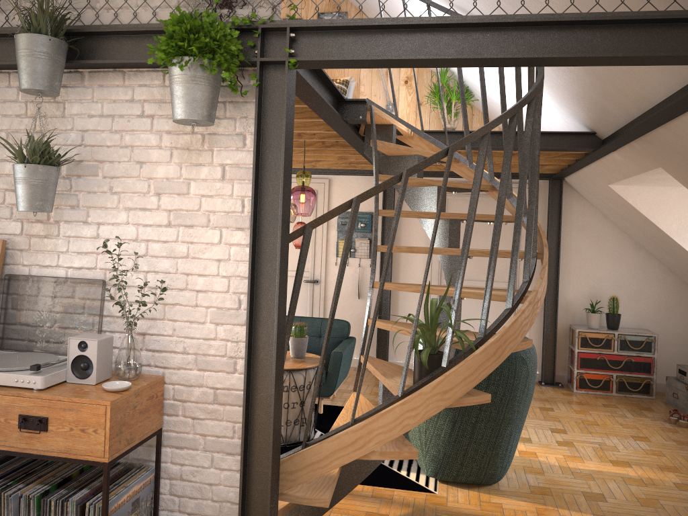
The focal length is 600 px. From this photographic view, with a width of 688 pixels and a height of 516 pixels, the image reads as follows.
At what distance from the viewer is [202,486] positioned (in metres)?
2.66

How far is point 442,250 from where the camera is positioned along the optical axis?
3.65 metres

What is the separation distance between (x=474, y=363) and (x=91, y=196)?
1949 mm

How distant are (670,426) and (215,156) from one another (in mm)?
4943

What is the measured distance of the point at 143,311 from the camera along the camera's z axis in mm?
2717

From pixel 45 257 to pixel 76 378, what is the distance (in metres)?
0.66

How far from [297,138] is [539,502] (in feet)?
10.3

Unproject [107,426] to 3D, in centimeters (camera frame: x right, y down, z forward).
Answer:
(-89, 73, 225)

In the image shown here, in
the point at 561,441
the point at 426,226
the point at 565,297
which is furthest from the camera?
the point at 565,297

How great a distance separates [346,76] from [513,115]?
4563mm

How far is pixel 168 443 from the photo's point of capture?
8.82 feet

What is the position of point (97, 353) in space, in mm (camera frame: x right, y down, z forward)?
(-1019, 499, 2456)

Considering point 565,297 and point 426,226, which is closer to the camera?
point 426,226

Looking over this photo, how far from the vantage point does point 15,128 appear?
2.85m

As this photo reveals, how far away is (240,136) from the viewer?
8.66 ft

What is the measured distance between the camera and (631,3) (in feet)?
8.92

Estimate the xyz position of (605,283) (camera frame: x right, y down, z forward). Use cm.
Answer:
(299, 58, 682)

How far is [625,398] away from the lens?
633 cm

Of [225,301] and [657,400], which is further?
[657,400]

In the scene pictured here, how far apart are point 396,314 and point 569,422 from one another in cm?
244

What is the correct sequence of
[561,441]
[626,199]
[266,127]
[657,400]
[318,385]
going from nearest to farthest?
[266,127]
[318,385]
[561,441]
[626,199]
[657,400]

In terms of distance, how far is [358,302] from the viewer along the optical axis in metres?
7.33
